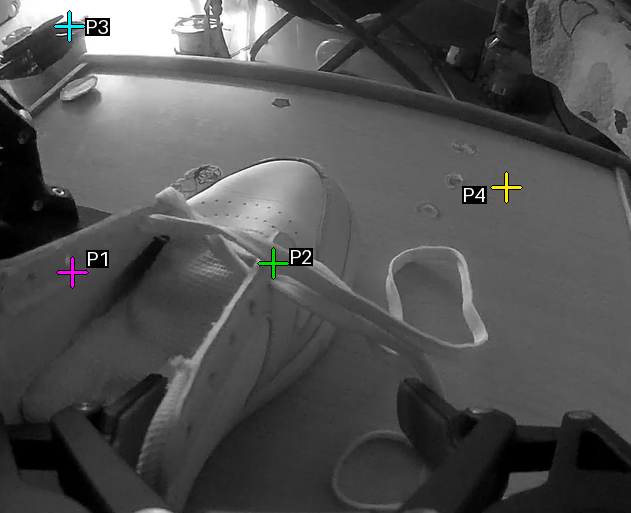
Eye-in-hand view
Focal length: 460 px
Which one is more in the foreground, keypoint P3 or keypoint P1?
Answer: Keypoint P1
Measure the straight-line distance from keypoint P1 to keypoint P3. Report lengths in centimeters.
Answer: 107.0 cm
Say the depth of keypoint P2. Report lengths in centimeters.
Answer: 14.3 cm
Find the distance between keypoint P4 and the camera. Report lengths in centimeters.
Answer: 27.9 cm
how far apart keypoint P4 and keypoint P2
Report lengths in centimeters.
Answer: 20.0 cm
